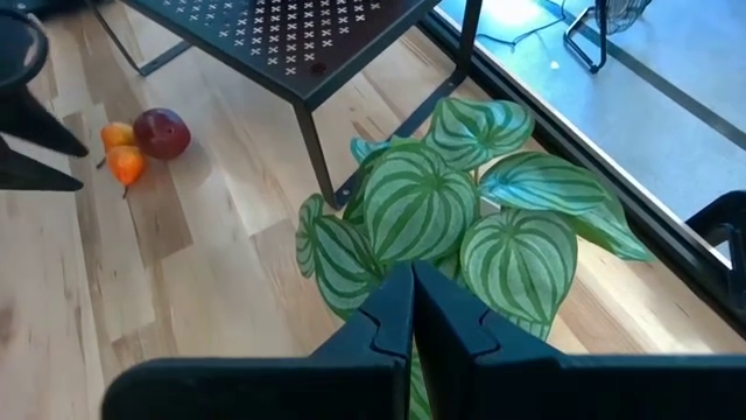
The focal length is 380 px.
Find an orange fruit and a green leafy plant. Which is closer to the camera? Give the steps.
Orange fruit: at (125, 159), depth ~ 35.0 cm
Green leafy plant: at (415, 217), depth ~ 18.2 cm
Depths: 18.2 < 35.0
Closer to the camera: green leafy plant
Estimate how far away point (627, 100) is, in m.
1.515
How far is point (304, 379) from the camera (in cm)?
3.5
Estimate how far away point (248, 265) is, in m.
0.313
